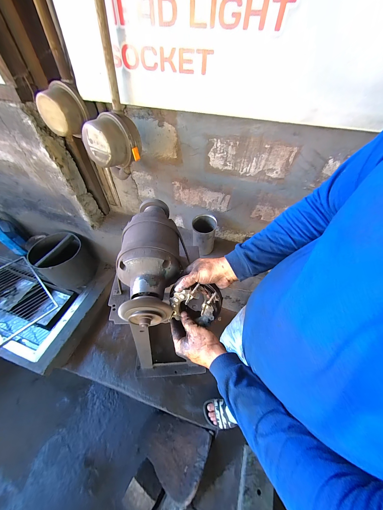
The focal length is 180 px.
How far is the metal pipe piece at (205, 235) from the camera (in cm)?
96.1
